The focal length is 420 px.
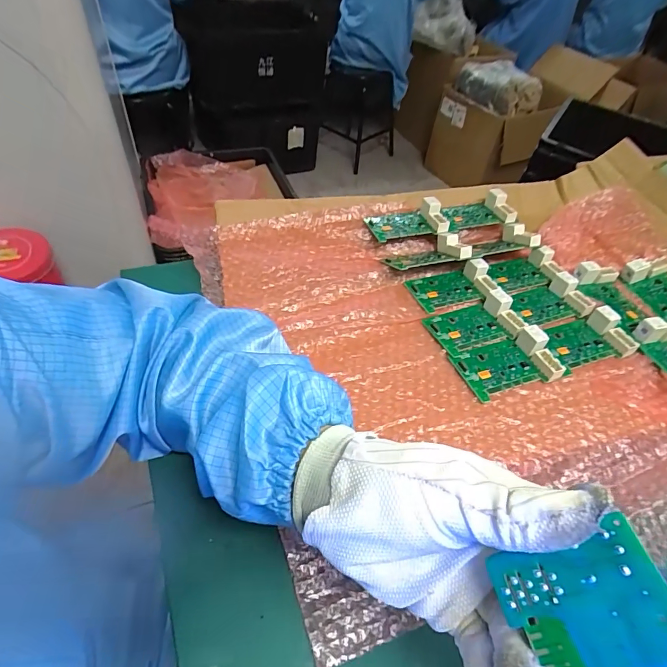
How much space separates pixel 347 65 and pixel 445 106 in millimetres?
508

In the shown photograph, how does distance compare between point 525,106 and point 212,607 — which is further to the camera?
point 525,106

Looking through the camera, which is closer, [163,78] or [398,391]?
[398,391]

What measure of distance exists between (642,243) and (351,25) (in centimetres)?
188.0

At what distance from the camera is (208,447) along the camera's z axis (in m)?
0.250

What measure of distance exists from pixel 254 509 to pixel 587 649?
6.58 inches

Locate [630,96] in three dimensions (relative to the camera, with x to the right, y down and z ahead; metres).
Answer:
(1.425, -1.135, 2.035)

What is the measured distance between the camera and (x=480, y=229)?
1.848 feet

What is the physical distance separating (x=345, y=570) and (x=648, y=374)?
1.265 feet

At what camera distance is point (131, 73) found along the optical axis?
67.06 inches

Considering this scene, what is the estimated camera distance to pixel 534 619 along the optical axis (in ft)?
0.551

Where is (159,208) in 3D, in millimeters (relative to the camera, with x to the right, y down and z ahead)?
(-573, -414, 1400)

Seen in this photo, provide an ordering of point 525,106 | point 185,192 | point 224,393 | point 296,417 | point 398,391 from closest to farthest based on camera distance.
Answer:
point 296,417 < point 224,393 < point 398,391 < point 185,192 < point 525,106

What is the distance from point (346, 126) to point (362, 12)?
566mm

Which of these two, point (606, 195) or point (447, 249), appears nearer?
point (447, 249)

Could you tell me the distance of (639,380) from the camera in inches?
16.48

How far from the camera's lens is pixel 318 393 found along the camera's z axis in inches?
9.98

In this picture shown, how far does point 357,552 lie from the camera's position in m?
0.203

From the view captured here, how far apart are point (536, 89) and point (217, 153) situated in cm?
154.4

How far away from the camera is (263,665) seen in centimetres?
26.6

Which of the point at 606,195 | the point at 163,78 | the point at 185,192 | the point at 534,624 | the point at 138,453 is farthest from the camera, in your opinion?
the point at 163,78

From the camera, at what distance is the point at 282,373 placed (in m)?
0.250

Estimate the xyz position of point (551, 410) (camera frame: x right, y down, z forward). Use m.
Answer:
(0.200, 0.070, 0.390)
